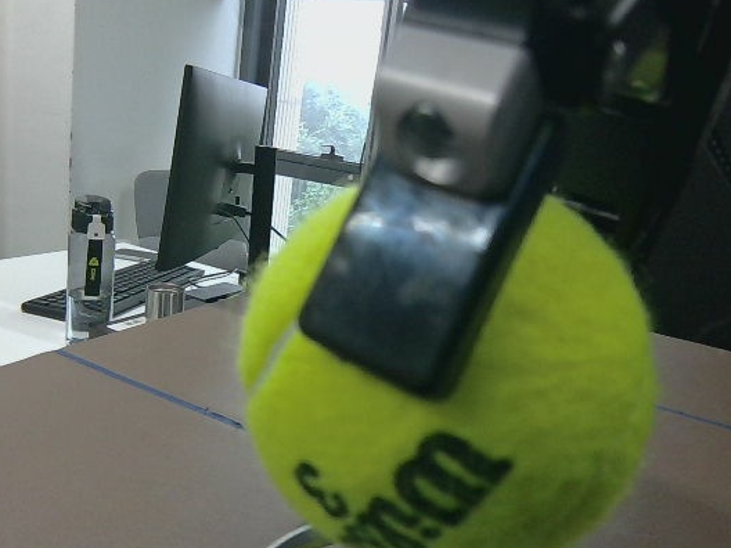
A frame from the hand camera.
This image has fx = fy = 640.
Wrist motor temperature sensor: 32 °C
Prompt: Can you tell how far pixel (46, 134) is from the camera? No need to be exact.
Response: 216 cm

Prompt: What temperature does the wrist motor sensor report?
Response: The wrist motor sensor reports a temperature of 32 °C.

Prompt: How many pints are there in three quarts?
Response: There are six pints in three quarts.

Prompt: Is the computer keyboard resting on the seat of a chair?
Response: No, it is not.

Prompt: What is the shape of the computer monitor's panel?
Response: Flat and rectangular.

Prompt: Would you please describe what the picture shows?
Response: A gripper holds a bright yellow-green tennis ball above a brown surface, with a monitor, a keyboard and a clear bottle on a white desk near a window in the background.

